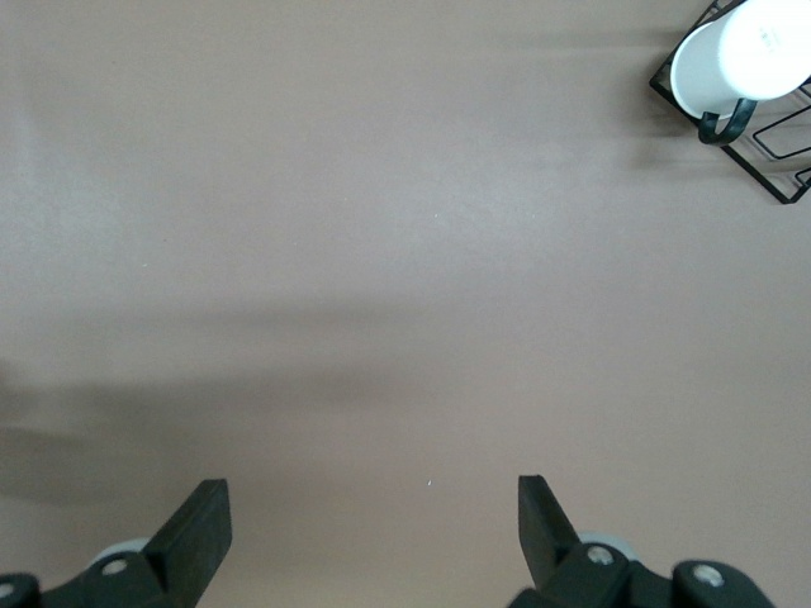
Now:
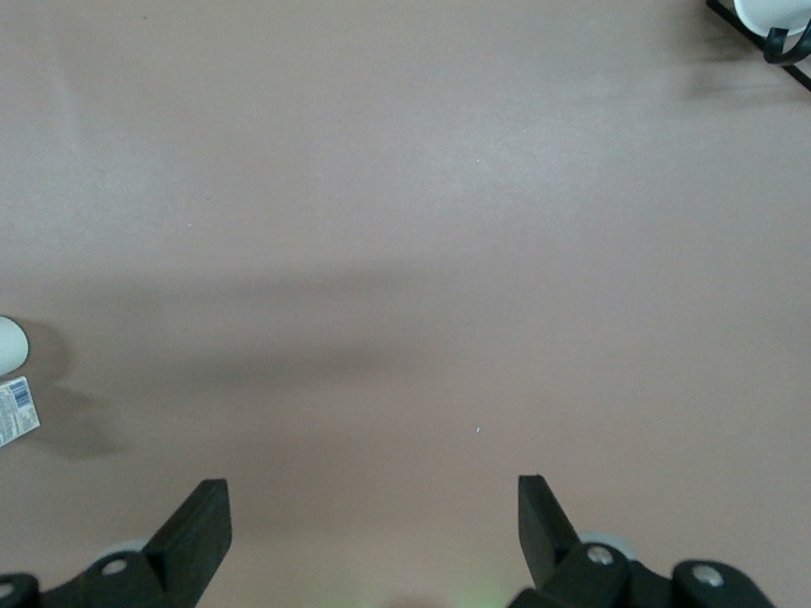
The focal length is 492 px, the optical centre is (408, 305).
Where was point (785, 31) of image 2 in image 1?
[716, 115]
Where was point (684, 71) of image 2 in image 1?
[631, 143]
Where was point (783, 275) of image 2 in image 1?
[725, 338]
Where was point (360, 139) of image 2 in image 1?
[321, 190]
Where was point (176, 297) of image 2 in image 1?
[125, 337]
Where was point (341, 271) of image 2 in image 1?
[296, 318]
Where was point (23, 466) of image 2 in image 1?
out of view
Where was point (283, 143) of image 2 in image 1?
[244, 190]
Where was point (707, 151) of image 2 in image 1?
[653, 217]
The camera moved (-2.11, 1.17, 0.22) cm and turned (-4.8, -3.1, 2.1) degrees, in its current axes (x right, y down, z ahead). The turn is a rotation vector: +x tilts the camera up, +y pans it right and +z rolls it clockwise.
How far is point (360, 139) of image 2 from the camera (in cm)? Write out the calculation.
Match in image 1: (321, 190)
Lens distortion: small
Without the rotation = (321, 190) rotated by (4.8, 3.1, -2.1) degrees = (342, 150)
Shift in x = 342 - 360 = -18 px
Pixels from centre = 342 - 408 = -66 px
Depth = (focal length * move right - pixels from centre * move ahead) / shift = (492 * (-2.11) - (-66) * 0.22) / (-18) = (-1038.12 - (-14.52)) / (-18) = -1023.6 / (-18) = 56.9 cm
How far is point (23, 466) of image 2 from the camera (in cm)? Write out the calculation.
Match in image 1: out of view, so can't triangulate
Depth by eye ≈ 66.7 cm
